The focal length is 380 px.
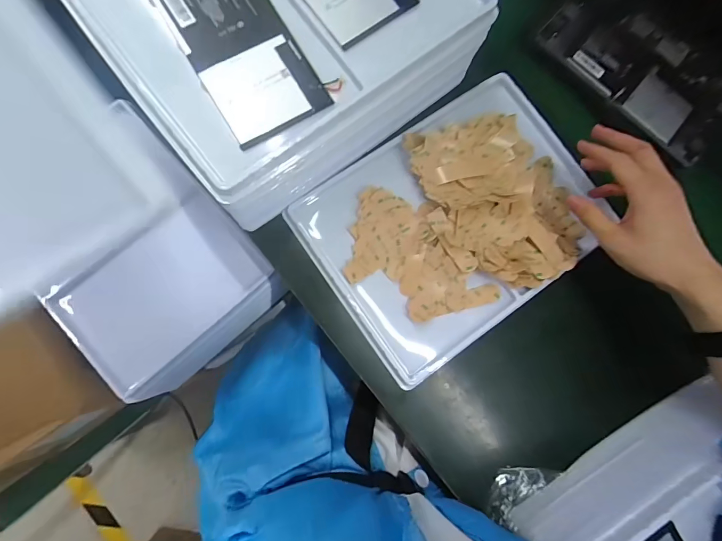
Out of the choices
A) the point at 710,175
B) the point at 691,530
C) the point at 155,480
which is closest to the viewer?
the point at 691,530

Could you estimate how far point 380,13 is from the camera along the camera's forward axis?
356 millimetres

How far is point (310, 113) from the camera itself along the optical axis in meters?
0.335

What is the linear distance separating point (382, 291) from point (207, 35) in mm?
294

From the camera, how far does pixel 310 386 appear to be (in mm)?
478

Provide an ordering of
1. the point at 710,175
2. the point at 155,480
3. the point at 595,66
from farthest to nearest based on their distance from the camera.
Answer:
the point at 155,480 > the point at 595,66 > the point at 710,175

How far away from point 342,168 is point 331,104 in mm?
97

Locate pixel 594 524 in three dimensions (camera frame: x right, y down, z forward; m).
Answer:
(0.270, 0.293, 0.433)

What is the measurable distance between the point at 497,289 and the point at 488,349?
29.7cm

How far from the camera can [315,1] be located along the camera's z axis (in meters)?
0.350

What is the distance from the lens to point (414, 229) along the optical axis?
0.430 metres

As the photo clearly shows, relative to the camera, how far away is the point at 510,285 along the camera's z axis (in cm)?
42.0

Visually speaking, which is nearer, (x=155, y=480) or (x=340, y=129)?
(x=340, y=129)

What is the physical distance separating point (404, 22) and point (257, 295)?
1.164 ft

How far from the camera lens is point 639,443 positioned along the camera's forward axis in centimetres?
39.1

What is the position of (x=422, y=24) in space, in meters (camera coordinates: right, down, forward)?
(0.059, -0.233, 0.355)

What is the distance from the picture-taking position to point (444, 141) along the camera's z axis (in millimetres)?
437

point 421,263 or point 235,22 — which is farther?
point 421,263

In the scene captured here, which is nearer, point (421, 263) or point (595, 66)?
point (421, 263)

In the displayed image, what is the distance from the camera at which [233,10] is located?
0.339m

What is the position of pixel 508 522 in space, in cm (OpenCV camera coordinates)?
(15.4, 26.3, 39.1)

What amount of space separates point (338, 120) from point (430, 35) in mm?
120

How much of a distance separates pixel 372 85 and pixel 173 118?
0.175 metres
